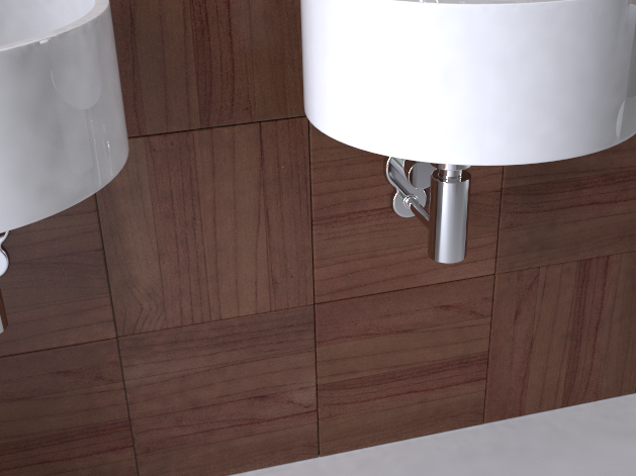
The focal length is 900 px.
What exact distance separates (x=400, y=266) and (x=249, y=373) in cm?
30

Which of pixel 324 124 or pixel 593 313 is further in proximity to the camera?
pixel 593 313

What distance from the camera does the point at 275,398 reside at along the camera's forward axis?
4.93 ft

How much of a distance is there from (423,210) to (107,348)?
527 mm

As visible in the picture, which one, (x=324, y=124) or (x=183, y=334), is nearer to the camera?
(x=324, y=124)

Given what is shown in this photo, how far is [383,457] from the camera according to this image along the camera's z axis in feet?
5.20

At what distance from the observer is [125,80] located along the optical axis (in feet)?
3.95

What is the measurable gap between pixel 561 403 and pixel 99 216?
0.94 metres

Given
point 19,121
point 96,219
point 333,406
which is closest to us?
point 19,121

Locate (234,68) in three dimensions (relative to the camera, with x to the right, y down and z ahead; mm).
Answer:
(-116, -234, 1240)

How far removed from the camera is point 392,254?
1.44 meters

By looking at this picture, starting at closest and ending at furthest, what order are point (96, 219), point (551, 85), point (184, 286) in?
1. point (551, 85)
2. point (96, 219)
3. point (184, 286)

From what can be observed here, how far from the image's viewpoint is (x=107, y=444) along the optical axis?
1449 mm

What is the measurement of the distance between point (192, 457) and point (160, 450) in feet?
0.19

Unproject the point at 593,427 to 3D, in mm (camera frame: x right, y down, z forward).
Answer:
(503, 348, 1646)

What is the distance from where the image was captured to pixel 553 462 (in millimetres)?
1565

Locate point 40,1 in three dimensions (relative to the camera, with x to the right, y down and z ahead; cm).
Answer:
(-33, -28, 105)

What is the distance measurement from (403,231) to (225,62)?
403 millimetres

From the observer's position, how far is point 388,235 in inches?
56.2

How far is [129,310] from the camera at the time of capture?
1.36 metres

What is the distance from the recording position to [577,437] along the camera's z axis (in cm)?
162

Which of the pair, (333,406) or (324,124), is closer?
(324,124)

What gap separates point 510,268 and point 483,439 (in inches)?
13.0
